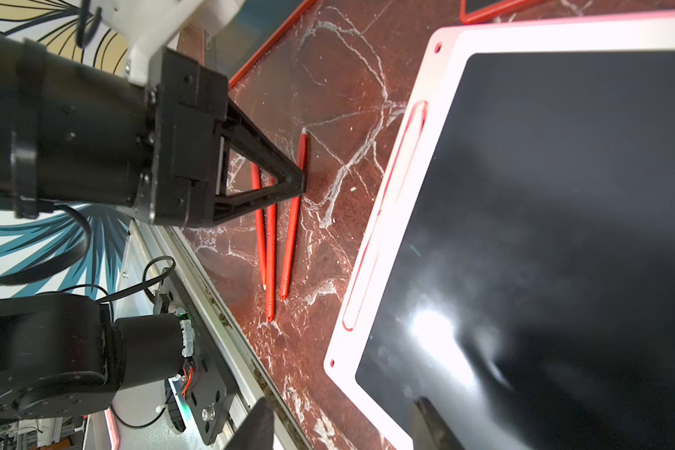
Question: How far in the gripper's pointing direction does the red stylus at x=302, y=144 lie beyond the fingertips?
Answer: Around 6.3in forward.

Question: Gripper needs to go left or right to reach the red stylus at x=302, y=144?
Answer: Left.

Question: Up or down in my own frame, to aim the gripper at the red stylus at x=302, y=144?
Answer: Move the gripper up.

